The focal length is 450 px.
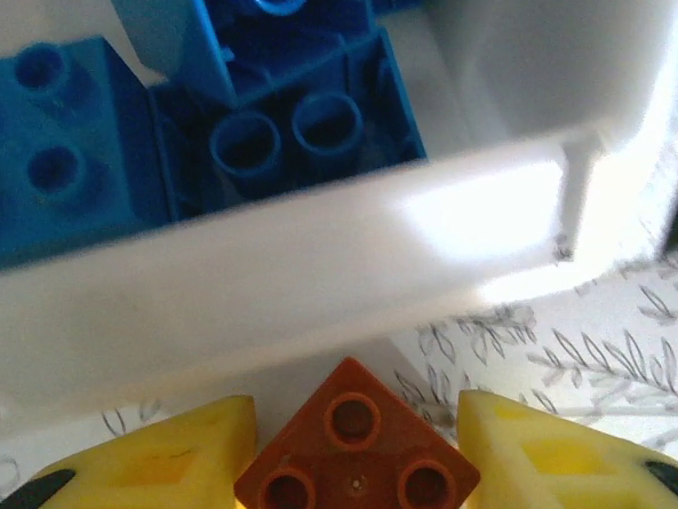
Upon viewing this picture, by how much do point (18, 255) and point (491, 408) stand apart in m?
0.080

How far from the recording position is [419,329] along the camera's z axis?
3.92 inches

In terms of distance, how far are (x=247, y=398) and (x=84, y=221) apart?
0.046m

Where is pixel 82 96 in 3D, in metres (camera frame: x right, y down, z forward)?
(-0.039, -0.024, 0.068)

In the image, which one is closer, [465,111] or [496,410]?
[496,410]

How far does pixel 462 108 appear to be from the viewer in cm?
10.5

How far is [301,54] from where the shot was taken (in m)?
0.077

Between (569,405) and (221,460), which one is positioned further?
(569,405)

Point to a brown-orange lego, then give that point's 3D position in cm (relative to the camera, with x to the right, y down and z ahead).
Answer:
[357,454], at (0.3, 3.4, 7.6)

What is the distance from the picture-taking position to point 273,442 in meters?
0.077

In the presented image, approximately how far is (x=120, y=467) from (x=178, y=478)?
11mm

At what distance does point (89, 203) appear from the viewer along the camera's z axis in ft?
0.209

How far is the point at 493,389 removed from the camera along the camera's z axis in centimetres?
9.6

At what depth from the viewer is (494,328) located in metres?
0.099

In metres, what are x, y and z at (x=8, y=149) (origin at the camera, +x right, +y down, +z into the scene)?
(-0.049, -0.015, 0.066)

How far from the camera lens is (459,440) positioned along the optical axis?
9.4cm

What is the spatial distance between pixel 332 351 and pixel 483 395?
3.3 centimetres
